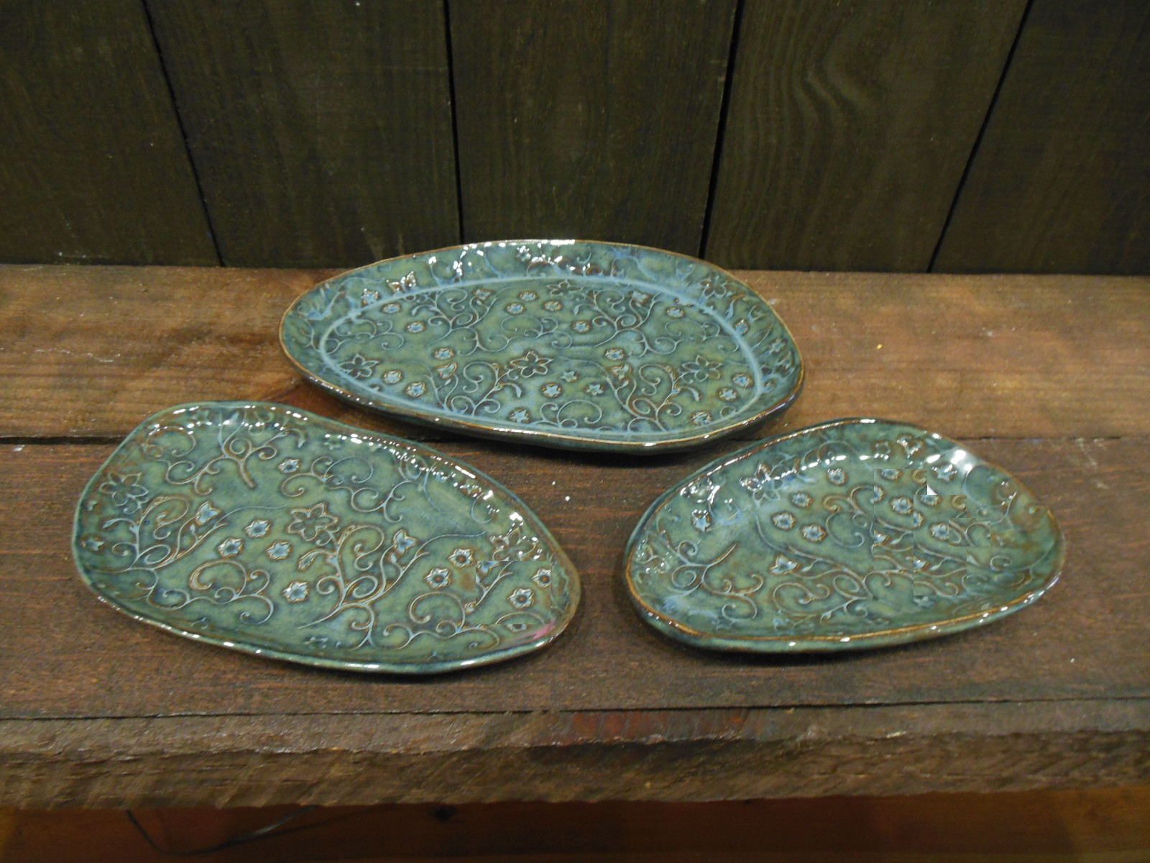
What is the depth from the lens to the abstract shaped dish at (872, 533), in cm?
34.9
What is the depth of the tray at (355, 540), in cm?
34.1
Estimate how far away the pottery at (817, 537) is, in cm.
34.9
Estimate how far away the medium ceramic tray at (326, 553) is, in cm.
34.1
